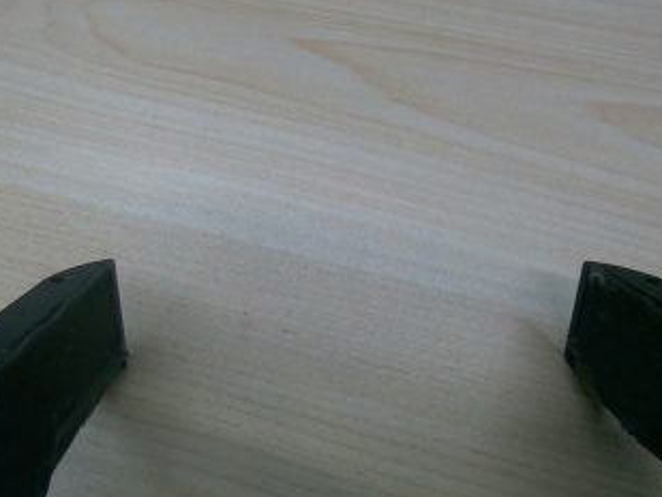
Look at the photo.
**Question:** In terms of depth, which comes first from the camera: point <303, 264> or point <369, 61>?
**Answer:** point <303, 264>

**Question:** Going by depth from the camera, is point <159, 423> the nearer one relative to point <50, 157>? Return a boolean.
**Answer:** true

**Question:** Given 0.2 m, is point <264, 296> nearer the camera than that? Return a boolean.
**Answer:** true

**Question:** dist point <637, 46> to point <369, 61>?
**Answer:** 0.082 m

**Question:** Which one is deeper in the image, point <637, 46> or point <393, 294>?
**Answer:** point <637, 46>

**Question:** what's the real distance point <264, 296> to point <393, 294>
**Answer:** 0.029 m

